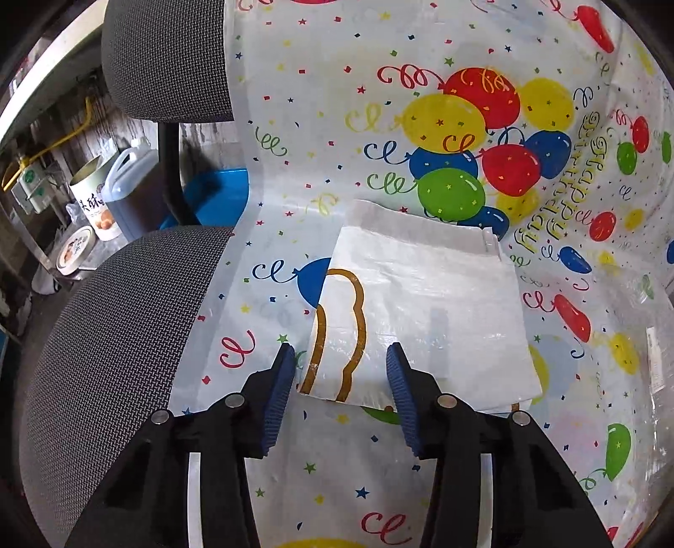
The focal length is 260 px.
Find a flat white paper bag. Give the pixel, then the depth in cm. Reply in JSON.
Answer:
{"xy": [421, 312], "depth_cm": 13.6}

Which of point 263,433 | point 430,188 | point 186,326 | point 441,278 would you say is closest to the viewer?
point 263,433

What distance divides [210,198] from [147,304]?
71.9 centimetres

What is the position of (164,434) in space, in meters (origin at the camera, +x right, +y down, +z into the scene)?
(-0.049, 0.041, 0.052)

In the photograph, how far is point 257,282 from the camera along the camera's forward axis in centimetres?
14.9

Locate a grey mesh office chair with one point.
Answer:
[127,329]

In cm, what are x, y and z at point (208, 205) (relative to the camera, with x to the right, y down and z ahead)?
(-40.3, -25.2, 69.9)

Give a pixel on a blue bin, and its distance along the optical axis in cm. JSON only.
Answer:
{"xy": [219, 194], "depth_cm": 73.1}

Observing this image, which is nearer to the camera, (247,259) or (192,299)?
(192,299)

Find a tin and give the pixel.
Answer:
(91, 198)

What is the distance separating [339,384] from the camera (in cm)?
11.5

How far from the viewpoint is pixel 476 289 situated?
0.474 ft

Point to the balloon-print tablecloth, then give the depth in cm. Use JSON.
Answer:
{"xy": [337, 139], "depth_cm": 15.1}

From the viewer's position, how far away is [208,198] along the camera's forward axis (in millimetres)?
718

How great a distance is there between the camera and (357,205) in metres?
0.18

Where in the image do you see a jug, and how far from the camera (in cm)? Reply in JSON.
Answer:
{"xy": [131, 181], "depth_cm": 43.3}

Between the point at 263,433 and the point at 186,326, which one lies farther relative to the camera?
the point at 186,326

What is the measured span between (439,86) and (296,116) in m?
0.09

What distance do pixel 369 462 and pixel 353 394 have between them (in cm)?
3.3

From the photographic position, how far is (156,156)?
0.50 m

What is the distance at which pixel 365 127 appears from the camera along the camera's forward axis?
0.461 feet

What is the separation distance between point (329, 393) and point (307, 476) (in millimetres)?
41

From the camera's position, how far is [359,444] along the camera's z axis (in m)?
0.10
